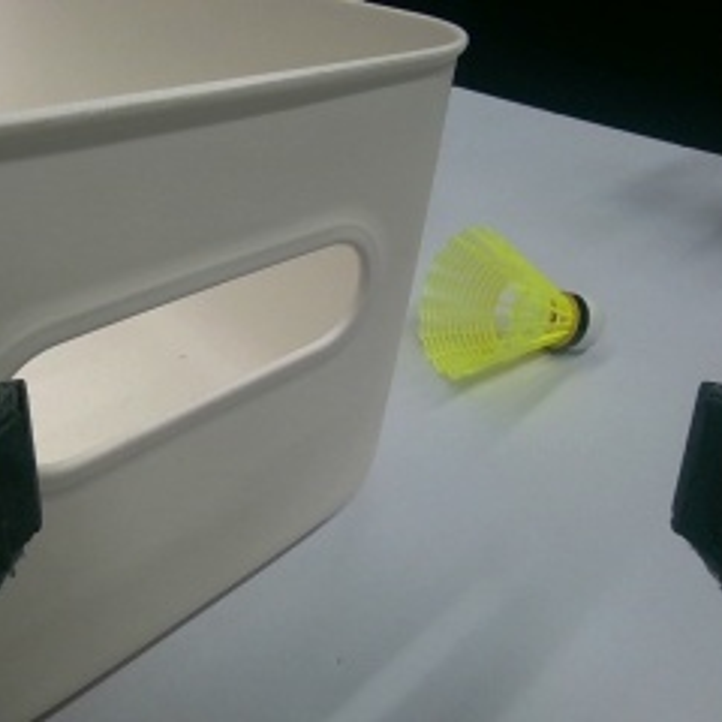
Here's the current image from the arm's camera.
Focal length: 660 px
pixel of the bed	not in view
camera range to the white bin at (34, 302)	10.4 centimeters
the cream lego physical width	no cream lego in this image
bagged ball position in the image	bagged ball not found
width of the shuttlecock in scene	6.0 centimeters
